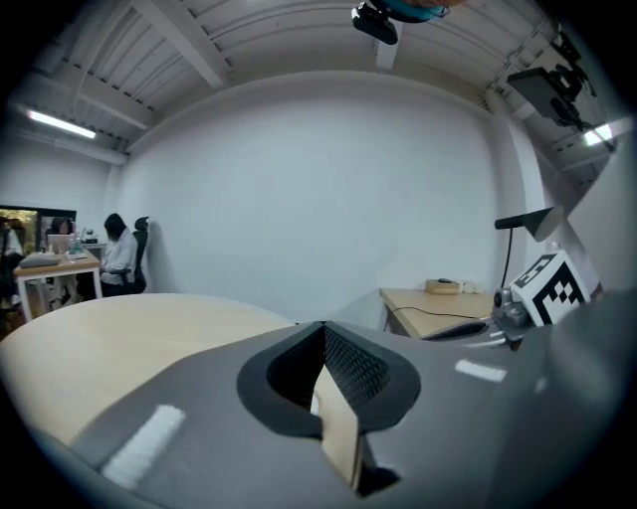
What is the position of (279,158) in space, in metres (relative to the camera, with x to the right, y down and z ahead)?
(-0.314, -0.736, 1.049)

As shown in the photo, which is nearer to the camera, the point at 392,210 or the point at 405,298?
the point at 405,298

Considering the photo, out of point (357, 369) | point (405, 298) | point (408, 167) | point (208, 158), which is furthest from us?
point (208, 158)

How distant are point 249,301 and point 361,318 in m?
0.912

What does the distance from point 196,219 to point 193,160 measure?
658 millimetres

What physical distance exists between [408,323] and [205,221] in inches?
64.16

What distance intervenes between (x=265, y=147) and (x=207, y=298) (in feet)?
3.868

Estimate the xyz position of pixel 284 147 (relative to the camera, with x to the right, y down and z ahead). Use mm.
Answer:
(-278, -832, 1038)

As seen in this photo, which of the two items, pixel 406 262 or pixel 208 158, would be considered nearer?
pixel 406 262

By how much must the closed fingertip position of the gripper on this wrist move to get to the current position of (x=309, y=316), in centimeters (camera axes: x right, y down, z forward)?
(-8.6, 44.7, 99.4)

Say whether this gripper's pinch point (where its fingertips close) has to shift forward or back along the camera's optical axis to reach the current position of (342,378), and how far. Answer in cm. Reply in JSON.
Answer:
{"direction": "back", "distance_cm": 3.5}

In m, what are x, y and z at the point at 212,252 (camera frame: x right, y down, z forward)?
(-0.938, 0.000, 1.162)

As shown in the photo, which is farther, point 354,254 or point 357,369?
point 354,254

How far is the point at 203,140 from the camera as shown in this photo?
1115 mm

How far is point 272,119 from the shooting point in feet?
3.374

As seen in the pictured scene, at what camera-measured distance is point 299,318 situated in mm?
1114

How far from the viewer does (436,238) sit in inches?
37.97

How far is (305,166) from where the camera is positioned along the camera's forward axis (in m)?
1.033

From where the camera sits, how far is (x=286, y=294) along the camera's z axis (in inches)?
43.79

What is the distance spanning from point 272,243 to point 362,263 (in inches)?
26.79

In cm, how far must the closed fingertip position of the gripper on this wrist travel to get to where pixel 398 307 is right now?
72.2

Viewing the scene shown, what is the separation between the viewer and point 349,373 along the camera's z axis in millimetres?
70

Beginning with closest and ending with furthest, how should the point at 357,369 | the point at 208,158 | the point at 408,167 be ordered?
the point at 357,369, the point at 408,167, the point at 208,158

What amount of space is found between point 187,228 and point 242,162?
2.718 ft

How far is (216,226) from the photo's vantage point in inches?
44.96

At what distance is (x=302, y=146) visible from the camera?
102.4 cm

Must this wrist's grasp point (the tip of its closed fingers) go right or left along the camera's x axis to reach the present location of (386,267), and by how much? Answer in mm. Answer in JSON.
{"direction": "right", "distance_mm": 475}
